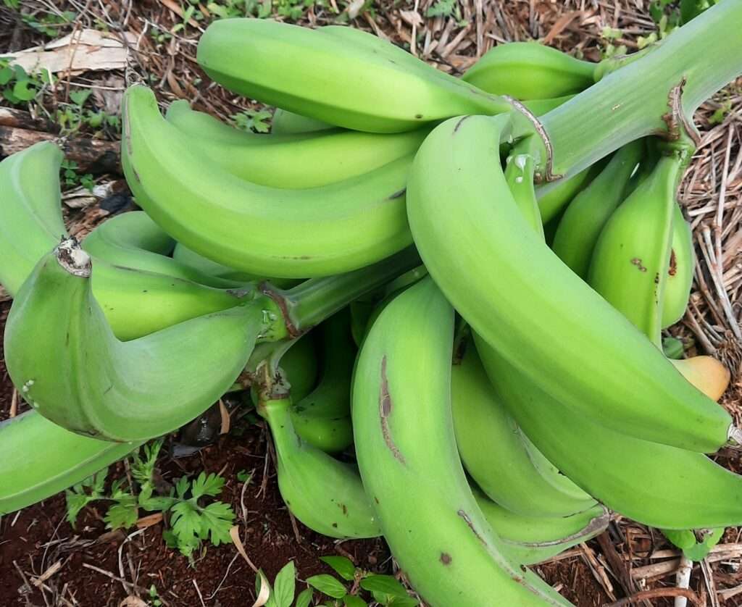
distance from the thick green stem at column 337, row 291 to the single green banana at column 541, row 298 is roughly 19.0 cm
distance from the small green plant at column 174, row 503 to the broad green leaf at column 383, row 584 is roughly 16.0 cm
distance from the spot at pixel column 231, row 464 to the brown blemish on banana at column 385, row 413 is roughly 24.6 cm
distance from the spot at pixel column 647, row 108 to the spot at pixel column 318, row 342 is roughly 29.6 cm
